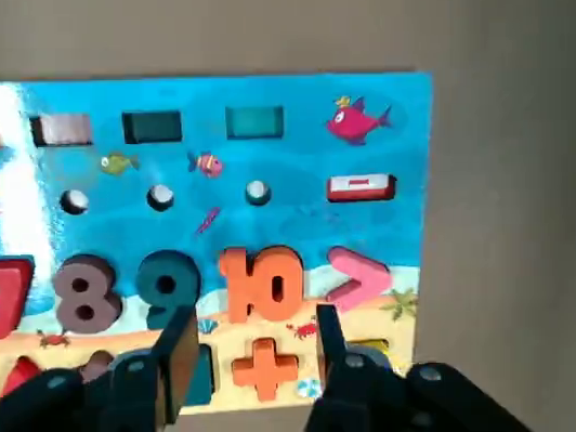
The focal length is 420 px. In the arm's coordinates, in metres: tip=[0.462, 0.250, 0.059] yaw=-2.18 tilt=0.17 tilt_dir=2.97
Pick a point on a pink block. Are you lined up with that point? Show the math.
Pink block: pixel (370, 277)
Where the gripper would land: (257, 265)
Error right in the picture ≈ 0.056 m
Error up in the picture ≈ -0.011 m
Picture right, in the arm's axes = (cos(yaw), sin(yaw)) = (cos(-2.18), sin(-2.18)) = (-0.572, -0.820)
Picture up, in the arm's axes = (-sin(yaw), cos(yaw)) = (0.820, -0.572)
Move = error right · picture right + error up · picture up = 0.056 · (-0.572, -0.820) + (-0.011) · (0.820, -0.572) = (-0.041, -0.040) m
Goal = tip + move = (0.462, 0.250) + (-0.041, -0.040) = (0.421, 0.210) m
Length of the move = √((-0.041)² + (-0.040)²) = 0.057 m
Lined up (within 0.02 m)? 0.057 ≥ 0.02, so no
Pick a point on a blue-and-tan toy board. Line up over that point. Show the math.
Blue-and-tan toy board: pixel (101, 205)
Where the gripper would land: (257, 265)
Error right in the picture ≈ -0.071 m
Error up in the picture ≈ 0.030 m
Picture right, in the arm's axes = (cos(yaw), sin(yaw)) = (cos(-2.18), sin(-2.18)) = (-0.572, -0.820)
Picture up, in the arm's axes = (-sin(yaw), cos(yaw)) = (0.820, -0.572)
Move = error right · picture right + error up · picture up = -0.071 · (-0.572, -0.820) + 0.030 · (0.820, -0.572) = (0.065, 0.041) m
Goal = tip + move = (0.462, 0.250) + (0.065, 0.041) = (0.527, 0.291) m
Length of the move = √(0.065² + 0.041²) = 0.077 m
Lined up already (within 0.02 m)? 0.077 ≥ 0.02, so no
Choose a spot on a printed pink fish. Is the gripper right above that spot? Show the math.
Printed pink fish: pixel (349, 123)
Where the gripper would land: (257, 265)
Error right in the picture ≈ 0.044 m
Error up in the picture ≈ 0.065 m
Picture right, in the arm's axes = (cos(yaw), sin(yaw)) = (cos(-2.18), sin(-2.18)) = (-0.572, -0.820)
Picture up, in the arm's axes = (-sin(yaw), cos(yaw)) = (0.820, -0.572)
Move = error right · picture right + error up · picture up = 0.044 · (-0.572, -0.820) + 0.065 · (0.820, -0.572) = (0.028, -0.073) m
Goal = tip + move = (0.462, 0.250) + (0.028, -0.073) = (0.490, 0.177) m
Length of the move = √(0.028² + (-0.073)²) = 0.078 m
Lined up (within 0.02 m)? 0.078 ≥ 0.02, so no
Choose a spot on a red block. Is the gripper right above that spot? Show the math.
Red block: pixel (7, 277)
Where the gripper would land: (257, 265)
Error right in the picture ≈ -0.115 m
Error up in the picture ≈ -0.001 m
Picture right, in the arm's axes = (cos(yaw), sin(yaw)) = (cos(-2.18), sin(-2.18)) = (-0.572, -0.820)
Picture up, in the arm's axes = (-sin(yaw), cos(yaw)) = (0.820, -0.572)
Move = error right · picture right + error up · picture up = -0.115 · (-0.572, -0.820) + (-0.001) · (0.820, -0.572) = (0.065, 0.095) m
Goal = tip + move = (0.462, 0.250) + (0.065, 0.095) = (0.527, 0.345) m
Length of the move = √(0.065² + 0.095²) = 0.115 m
Lined up (within 0.02 m)? 0.115 ≥ 0.02, so no
